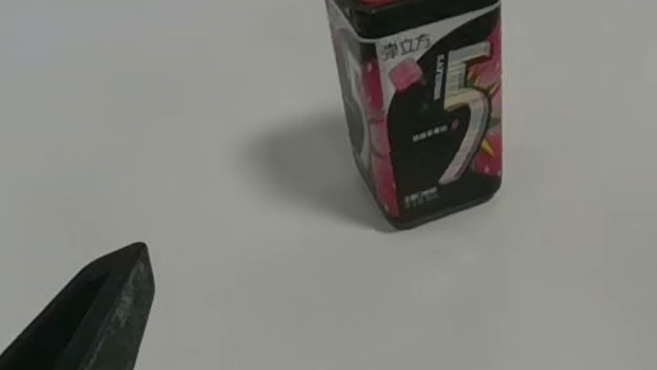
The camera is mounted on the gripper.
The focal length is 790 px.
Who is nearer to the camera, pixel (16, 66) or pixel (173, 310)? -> Pixel (173, 310)
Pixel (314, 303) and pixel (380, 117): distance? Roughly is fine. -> About 62 mm
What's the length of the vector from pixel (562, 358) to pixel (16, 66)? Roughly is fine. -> About 304 mm
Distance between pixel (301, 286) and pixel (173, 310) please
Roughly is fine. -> About 42 mm
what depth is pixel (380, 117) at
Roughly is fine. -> About 233 mm
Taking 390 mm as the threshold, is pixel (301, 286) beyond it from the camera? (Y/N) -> N
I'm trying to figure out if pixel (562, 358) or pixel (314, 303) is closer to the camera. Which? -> Pixel (562, 358)
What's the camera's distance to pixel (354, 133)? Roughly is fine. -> About 271 mm
